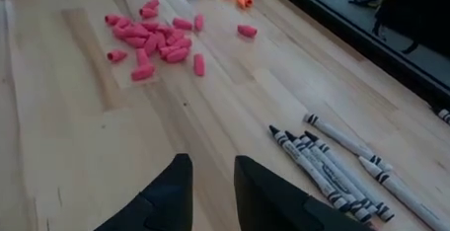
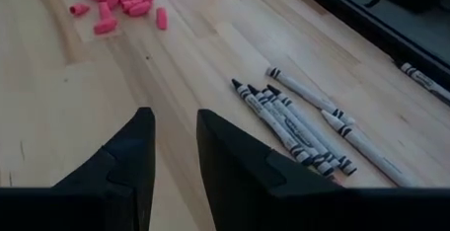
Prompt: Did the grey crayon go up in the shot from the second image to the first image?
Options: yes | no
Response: no

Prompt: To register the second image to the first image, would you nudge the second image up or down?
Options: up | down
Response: down

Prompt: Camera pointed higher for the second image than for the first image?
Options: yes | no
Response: no

